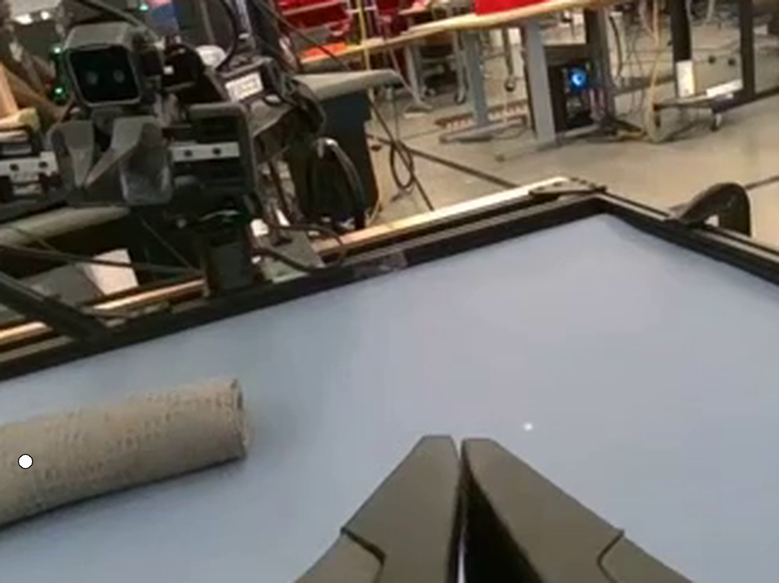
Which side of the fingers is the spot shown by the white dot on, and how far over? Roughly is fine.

Close to 20 centimeters to the left.

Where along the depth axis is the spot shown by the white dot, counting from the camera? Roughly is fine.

That's 43 centimeters.

